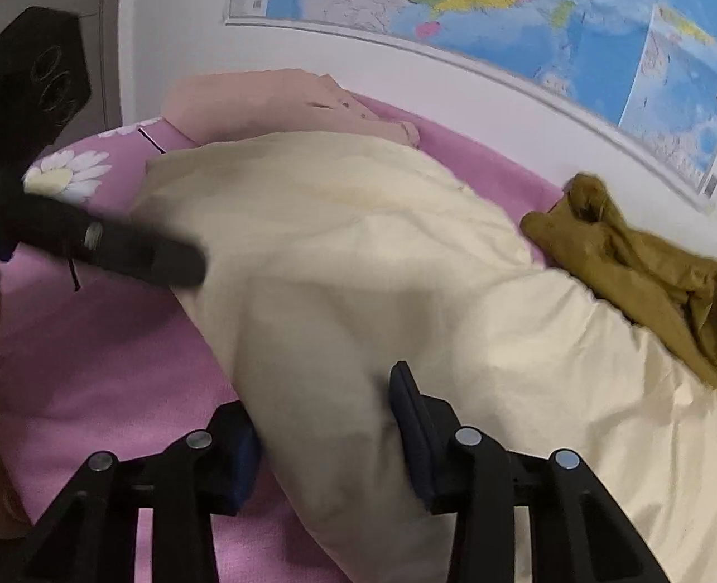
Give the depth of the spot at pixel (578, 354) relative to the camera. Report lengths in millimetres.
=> 195
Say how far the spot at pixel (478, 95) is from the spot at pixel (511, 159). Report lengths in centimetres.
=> 10.3
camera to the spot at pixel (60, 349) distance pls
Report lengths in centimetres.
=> 16.6
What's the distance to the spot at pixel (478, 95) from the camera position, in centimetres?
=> 41.0
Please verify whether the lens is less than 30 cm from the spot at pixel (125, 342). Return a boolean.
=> true
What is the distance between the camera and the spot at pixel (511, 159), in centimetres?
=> 43.3
